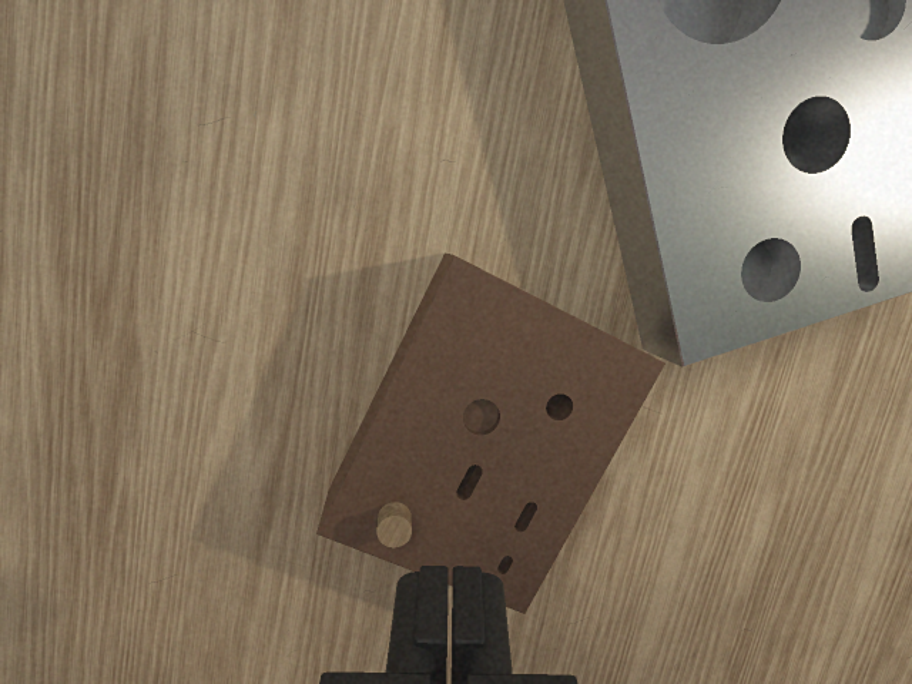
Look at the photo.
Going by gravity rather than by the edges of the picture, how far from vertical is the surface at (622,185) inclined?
About 0°
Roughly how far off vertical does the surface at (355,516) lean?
About 90°
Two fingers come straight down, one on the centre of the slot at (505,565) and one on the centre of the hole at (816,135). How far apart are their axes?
About 18 centimeters
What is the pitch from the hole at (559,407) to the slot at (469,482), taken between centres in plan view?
About 4 centimeters
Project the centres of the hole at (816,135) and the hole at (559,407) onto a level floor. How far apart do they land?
About 12 centimeters
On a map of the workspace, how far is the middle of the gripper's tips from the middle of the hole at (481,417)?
About 3 centimeters
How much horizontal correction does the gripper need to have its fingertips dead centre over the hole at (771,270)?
About 14 centimeters
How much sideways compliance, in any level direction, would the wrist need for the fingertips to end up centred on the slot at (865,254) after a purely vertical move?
About 17 centimeters
